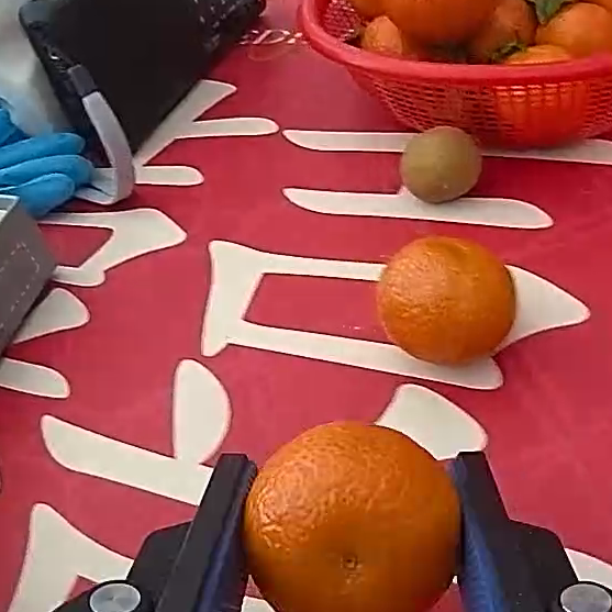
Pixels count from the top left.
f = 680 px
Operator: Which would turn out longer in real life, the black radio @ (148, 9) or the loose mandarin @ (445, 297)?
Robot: black radio
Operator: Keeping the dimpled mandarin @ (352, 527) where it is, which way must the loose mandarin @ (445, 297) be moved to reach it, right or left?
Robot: left
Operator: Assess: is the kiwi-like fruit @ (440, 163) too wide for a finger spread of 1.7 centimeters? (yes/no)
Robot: Yes.
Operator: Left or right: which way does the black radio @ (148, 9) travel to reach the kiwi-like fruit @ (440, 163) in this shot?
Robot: right
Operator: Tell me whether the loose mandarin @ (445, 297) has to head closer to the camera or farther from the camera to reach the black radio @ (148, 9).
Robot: farther
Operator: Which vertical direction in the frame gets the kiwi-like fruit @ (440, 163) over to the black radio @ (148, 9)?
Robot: up
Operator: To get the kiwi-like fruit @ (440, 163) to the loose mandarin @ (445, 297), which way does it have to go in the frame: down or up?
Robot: down
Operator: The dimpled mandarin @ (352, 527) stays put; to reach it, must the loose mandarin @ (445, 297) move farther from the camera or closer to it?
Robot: closer
